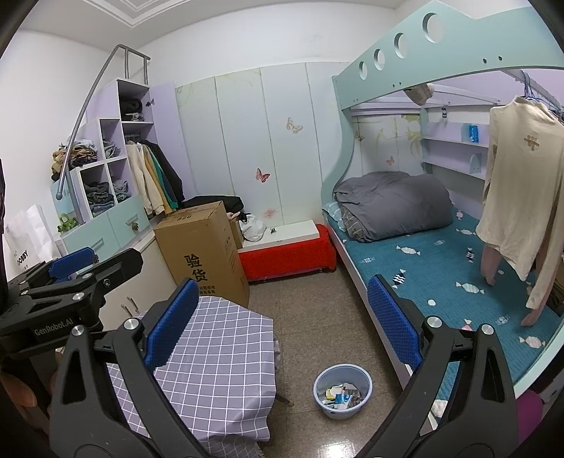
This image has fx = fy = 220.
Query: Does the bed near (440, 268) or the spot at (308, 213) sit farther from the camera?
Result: The spot at (308, 213)
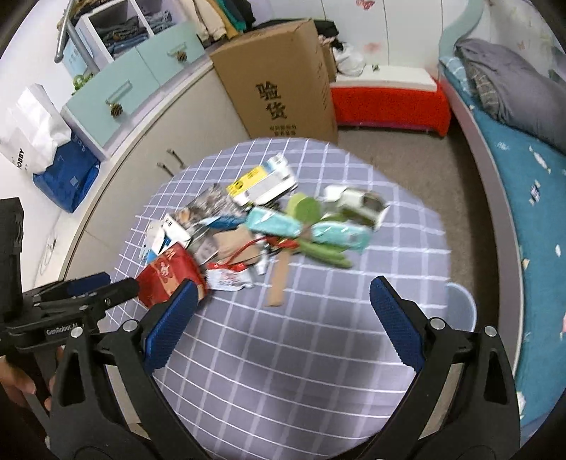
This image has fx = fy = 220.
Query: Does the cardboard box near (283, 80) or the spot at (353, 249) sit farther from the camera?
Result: The cardboard box near (283, 80)
